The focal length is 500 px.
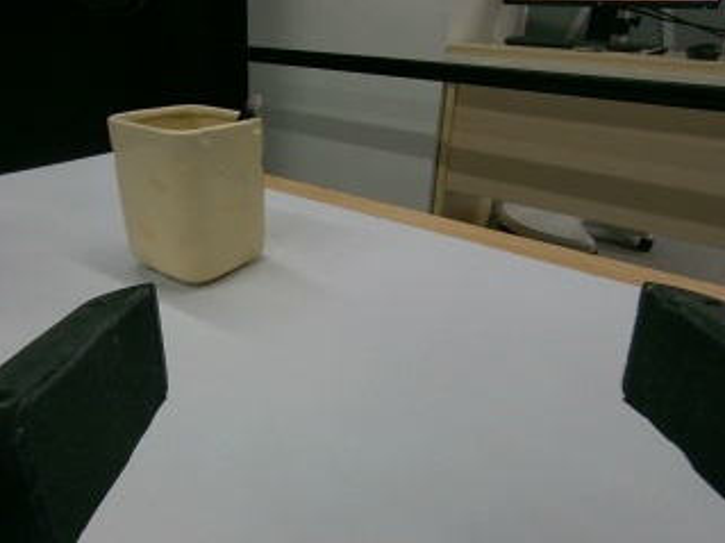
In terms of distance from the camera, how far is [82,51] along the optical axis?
1137 mm

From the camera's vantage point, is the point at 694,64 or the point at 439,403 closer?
the point at 439,403

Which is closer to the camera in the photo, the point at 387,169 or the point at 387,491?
the point at 387,491

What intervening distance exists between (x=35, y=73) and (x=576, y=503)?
1.290 m

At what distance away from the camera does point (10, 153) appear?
3.481 feet

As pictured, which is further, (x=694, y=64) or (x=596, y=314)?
(x=694, y=64)

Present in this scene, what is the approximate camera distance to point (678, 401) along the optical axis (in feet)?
0.257

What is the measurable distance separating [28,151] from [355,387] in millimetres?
1167

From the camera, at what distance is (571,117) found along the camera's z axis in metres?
1.318

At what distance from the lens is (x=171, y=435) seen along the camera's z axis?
22.4cm

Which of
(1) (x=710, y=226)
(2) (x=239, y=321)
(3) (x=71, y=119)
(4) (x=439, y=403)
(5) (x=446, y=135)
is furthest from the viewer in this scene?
(5) (x=446, y=135)

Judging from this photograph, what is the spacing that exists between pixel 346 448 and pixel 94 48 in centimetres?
128.9

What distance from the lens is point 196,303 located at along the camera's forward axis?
0.327 m

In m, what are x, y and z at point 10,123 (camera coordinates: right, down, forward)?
(-0.763, -0.320, 1.044)

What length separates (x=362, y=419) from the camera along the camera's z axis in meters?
0.240

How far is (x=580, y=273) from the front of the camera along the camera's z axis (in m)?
0.396

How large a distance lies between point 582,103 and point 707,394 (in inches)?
55.12

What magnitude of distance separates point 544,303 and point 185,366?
24.2 cm

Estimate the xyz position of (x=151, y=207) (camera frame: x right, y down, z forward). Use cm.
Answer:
(-14.0, -4.2, 32.3)

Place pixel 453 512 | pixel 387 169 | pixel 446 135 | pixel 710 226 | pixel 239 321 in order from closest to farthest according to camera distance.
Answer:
pixel 453 512
pixel 239 321
pixel 710 226
pixel 446 135
pixel 387 169

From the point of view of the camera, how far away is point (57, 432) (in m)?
0.062

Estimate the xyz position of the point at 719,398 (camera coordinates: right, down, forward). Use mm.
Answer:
(51, 18, 71)

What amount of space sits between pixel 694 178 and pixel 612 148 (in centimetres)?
20.0
